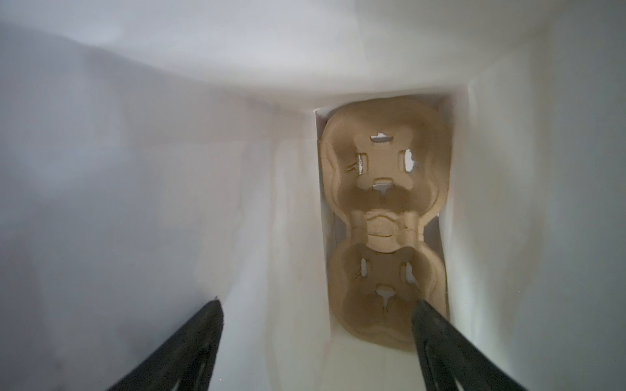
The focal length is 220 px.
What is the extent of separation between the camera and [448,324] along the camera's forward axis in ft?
0.245

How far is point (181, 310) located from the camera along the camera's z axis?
0.090 m

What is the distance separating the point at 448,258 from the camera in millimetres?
181

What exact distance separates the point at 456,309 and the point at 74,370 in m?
0.214

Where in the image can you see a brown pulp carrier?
(382, 220)

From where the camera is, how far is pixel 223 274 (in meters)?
0.109

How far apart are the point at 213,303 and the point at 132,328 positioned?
0.088ft

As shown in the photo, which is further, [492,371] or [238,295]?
[238,295]

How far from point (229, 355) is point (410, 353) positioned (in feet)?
0.533

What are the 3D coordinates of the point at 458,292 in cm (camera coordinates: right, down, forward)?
(11.0, 7.6, 17.0)

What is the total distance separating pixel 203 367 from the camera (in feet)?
0.289

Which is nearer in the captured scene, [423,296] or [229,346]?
[229,346]

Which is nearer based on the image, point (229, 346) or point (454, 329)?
point (454, 329)

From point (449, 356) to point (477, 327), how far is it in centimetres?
11.7

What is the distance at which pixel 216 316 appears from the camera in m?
0.096

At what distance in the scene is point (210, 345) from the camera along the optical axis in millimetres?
91

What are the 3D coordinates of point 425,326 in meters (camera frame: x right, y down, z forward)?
(0.039, 0.047, 0.080)

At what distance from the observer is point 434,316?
79mm
